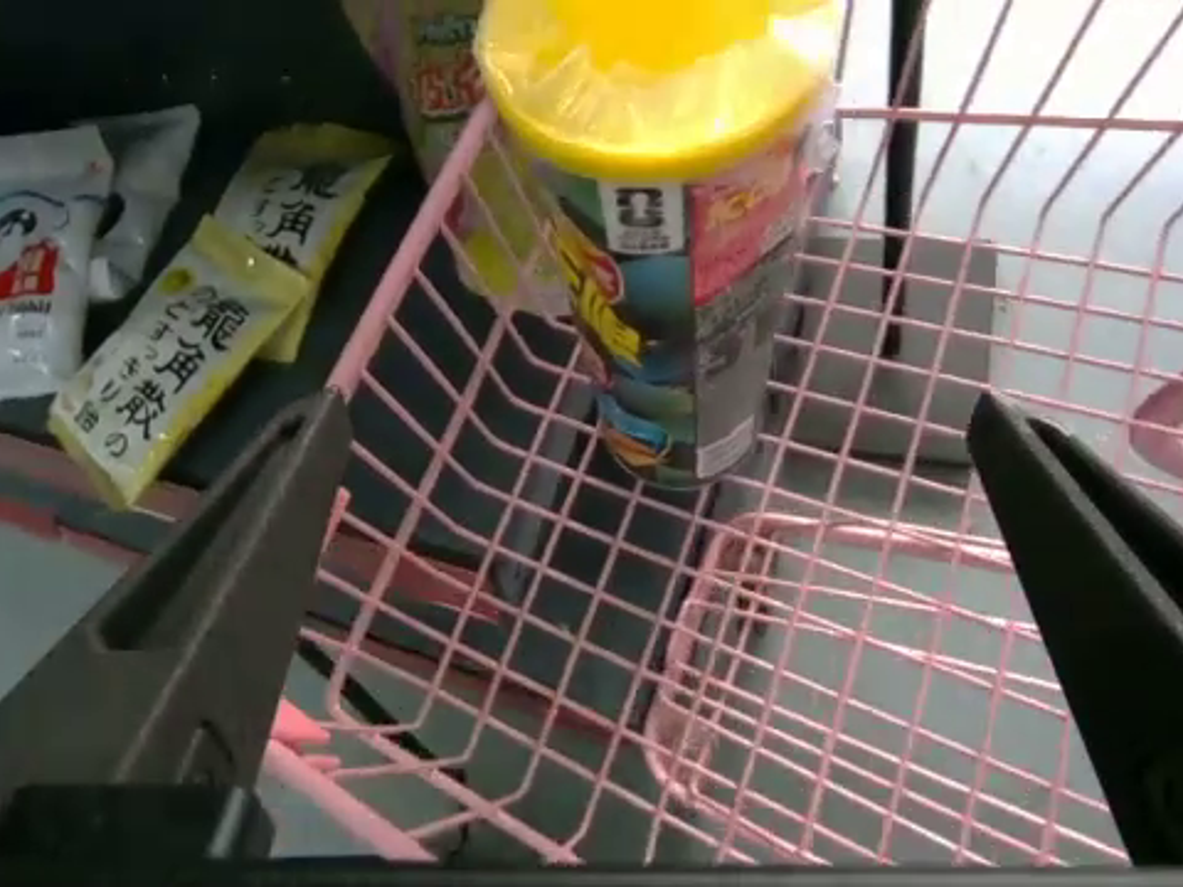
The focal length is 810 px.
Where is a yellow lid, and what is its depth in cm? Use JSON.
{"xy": [649, 87], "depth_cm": 14.3}
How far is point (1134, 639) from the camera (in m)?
0.082
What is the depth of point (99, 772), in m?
0.063
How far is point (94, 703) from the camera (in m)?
0.068
